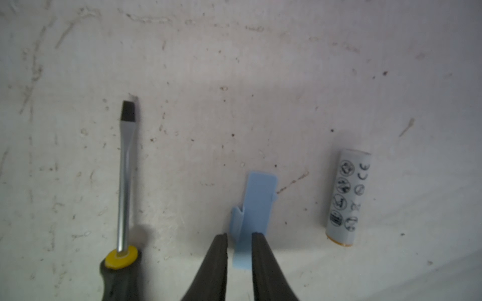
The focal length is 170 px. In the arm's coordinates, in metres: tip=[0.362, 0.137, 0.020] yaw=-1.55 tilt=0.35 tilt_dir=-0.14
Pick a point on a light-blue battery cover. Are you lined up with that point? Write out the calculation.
Light-blue battery cover: at (258, 198)
Going straight down, the gripper lands at: (238, 237)
Gap right in the image ~ 0.011 m
Gap up in the image ~ 0.023 m
Image right, in the arm's axes = (cos(yaw), sin(yaw)) = (cos(-1.55), sin(-1.55)) = (0.021, -1.000)
Image up, in the arm's axes = (-sin(yaw), cos(yaw)) = (1.000, 0.021)
Move = gap right * image right + gap up * image up = 0.011 * (0.021, -1.000) + 0.023 * (1.000, 0.021) = (0.023, -0.011) m
Target = tip + move = (0.362, 0.137) + (0.023, -0.011) = (0.385, 0.126) m
Distance to move = sqrt(0.023**2 + (-0.011)**2) = 0.025 m
Lined up (within 0.02 m)? 0.025 >= 0.02, so no
